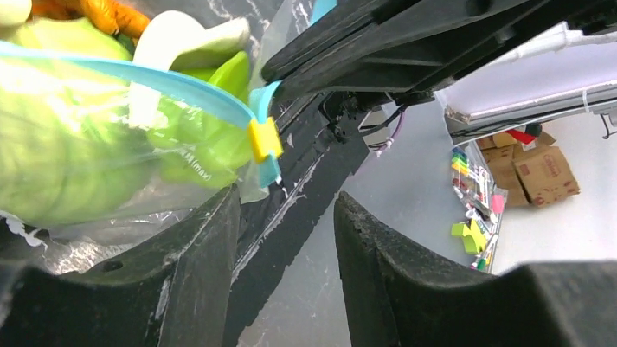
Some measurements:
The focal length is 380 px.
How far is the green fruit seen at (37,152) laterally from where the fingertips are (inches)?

3.6 left

